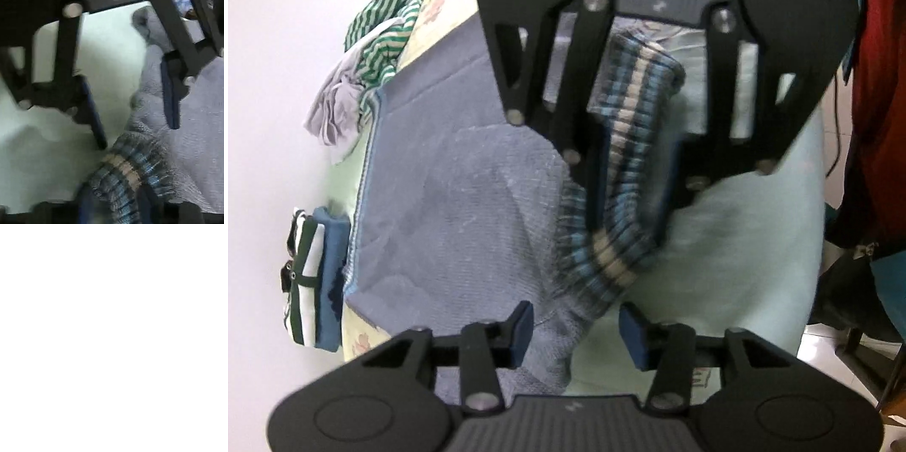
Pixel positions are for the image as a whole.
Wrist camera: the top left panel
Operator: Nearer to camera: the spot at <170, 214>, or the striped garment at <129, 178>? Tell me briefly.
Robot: The spot at <170, 214> is nearer.
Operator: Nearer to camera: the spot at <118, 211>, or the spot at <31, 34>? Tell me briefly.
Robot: The spot at <31, 34> is nearer.
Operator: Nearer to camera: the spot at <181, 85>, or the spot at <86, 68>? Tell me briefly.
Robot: The spot at <181, 85> is nearer.
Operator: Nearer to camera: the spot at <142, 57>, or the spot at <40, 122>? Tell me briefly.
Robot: The spot at <40, 122> is nearer.
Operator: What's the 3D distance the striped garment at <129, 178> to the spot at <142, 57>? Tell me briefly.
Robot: Around 176 mm.
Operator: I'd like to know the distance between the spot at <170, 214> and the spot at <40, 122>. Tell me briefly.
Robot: Best guess: 114 mm.
